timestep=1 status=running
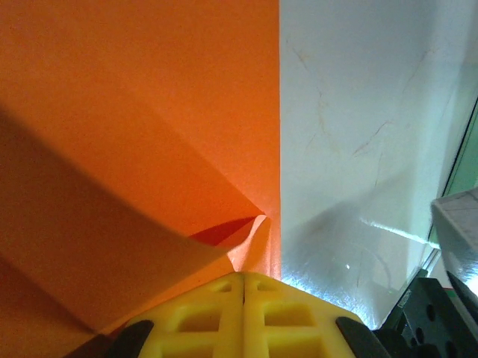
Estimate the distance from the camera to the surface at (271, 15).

around 7.0 cm

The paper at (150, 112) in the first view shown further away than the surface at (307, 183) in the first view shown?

no

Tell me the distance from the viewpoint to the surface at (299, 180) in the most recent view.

around 10.3 cm

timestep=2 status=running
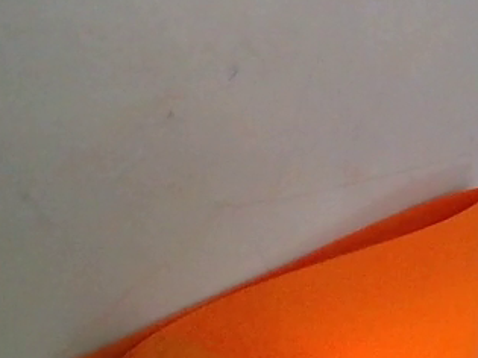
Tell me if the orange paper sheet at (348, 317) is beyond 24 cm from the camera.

no

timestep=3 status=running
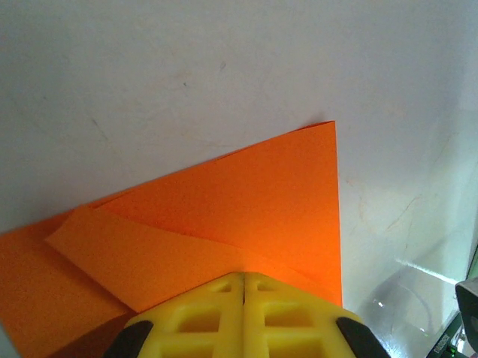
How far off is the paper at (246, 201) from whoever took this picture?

around 8.4 cm

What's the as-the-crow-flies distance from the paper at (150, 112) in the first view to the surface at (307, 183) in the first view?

around 6.9 cm

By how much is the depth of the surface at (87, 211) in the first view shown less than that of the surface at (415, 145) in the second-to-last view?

5.7 cm

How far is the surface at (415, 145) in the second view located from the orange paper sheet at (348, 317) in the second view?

around 3.5 cm

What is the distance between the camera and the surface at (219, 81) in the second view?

around 8.3 cm

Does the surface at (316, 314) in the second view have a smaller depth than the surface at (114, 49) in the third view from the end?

no

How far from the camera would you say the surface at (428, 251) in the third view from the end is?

around 45.0 cm

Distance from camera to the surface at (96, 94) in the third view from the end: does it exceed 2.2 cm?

yes

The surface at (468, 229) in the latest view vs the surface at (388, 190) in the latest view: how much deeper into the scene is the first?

around 16.9 cm

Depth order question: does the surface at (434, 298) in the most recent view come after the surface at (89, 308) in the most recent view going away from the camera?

yes

